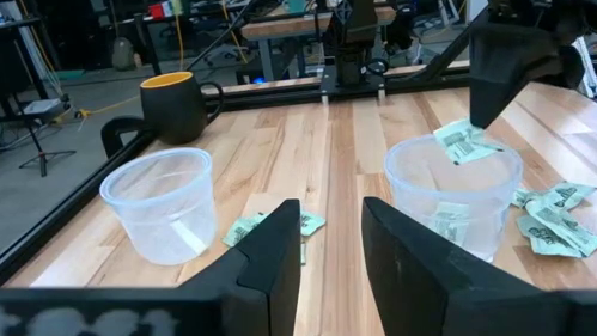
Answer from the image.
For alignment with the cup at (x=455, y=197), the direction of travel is right.
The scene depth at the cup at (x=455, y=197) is 270 mm.
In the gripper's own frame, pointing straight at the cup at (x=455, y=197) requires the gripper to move down.
